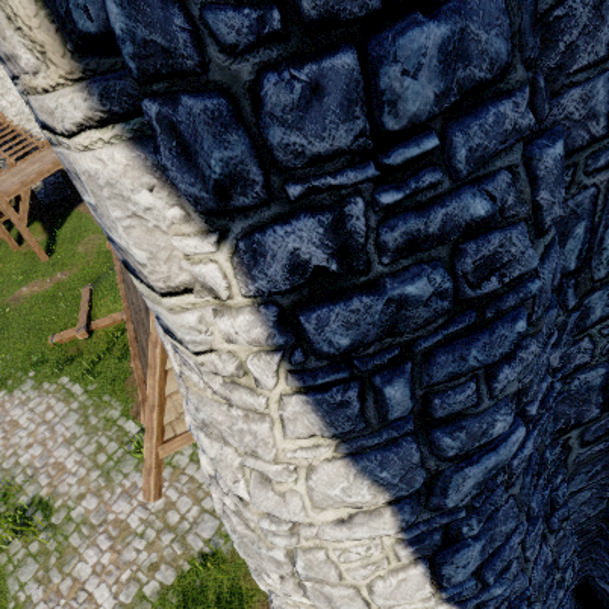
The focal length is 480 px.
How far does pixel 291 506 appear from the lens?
9.86 feet

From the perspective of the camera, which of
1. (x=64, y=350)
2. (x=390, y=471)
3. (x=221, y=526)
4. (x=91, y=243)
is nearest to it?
(x=390, y=471)

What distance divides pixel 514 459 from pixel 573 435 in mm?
1249

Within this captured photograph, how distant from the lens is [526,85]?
2237 mm

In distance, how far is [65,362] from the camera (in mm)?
14210

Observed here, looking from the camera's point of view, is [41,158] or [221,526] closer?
[221,526]

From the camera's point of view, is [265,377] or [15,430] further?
[15,430]

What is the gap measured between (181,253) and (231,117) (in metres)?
0.66

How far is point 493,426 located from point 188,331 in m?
1.91

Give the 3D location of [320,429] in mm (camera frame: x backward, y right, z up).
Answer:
(-2623, 77, -682)

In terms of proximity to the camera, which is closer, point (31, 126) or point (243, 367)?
point (243, 367)

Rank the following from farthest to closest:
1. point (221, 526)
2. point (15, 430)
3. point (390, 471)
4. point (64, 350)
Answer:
point (64, 350) → point (15, 430) → point (221, 526) → point (390, 471)

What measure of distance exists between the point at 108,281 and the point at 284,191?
52.3 feet

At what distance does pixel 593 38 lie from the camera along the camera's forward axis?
2.38 m

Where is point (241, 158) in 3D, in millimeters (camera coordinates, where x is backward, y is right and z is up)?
(-1790, -238, 535)

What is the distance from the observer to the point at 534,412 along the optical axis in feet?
11.2

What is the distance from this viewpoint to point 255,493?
3088 millimetres

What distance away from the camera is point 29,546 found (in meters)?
9.59

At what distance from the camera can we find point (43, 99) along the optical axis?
68.1 inches

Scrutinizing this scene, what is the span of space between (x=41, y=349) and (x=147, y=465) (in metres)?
12.5

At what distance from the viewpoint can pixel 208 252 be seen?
6.80 feet

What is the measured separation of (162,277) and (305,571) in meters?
2.35

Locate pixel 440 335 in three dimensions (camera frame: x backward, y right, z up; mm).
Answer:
(-2529, 675, -163)
